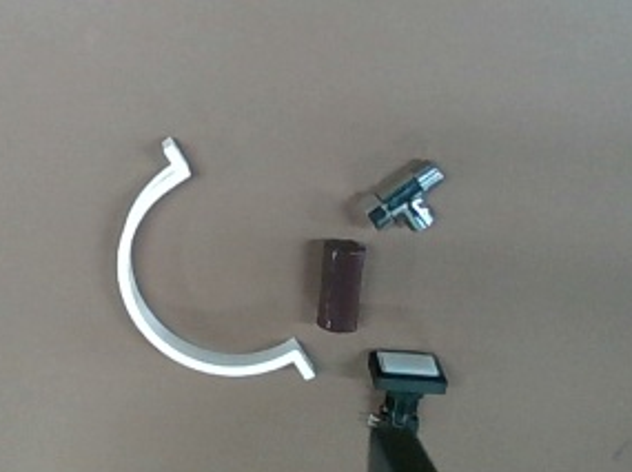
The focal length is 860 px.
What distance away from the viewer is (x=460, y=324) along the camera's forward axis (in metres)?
0.665

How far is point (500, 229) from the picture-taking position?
0.648 m

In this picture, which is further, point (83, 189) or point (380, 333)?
point (380, 333)

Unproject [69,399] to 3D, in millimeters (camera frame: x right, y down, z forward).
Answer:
(-187, 125, 646)

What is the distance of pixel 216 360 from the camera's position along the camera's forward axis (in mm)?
638

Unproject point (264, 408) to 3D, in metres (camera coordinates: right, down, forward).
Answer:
(-0.040, 0.129, 0.666)

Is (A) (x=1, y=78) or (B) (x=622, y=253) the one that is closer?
(A) (x=1, y=78)

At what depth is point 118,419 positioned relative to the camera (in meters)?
0.655

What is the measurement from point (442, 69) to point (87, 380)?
0.344m

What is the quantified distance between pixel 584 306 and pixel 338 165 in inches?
8.23

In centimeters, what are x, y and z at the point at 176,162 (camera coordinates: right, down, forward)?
(-9.7, -5.0, 58.8)

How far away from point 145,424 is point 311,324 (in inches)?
5.83

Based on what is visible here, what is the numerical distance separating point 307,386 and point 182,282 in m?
0.123

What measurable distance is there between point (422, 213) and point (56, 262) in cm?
26.4

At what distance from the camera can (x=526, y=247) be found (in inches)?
25.75

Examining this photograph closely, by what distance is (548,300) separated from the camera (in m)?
0.667

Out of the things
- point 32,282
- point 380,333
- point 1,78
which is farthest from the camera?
point 380,333

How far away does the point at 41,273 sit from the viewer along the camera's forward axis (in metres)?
0.617

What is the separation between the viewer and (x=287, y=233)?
2.068 feet

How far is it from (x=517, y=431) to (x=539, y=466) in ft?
0.113

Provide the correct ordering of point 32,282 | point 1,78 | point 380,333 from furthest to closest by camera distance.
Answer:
point 380,333, point 32,282, point 1,78

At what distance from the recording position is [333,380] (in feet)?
2.183
